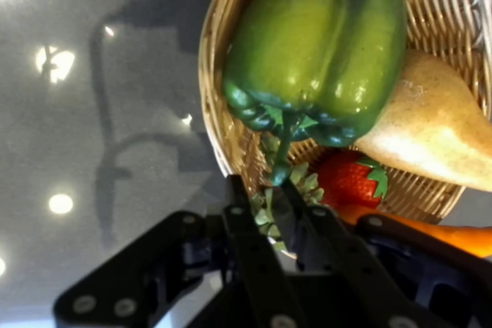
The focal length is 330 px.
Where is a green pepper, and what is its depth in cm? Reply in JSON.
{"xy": [314, 68], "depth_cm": 14.0}
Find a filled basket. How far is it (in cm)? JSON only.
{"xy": [207, 91], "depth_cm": 16.2}
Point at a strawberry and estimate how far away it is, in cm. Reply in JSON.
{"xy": [346, 179], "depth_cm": 22.5}
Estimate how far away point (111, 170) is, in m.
0.236
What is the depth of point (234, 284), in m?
0.090
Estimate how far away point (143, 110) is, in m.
0.221
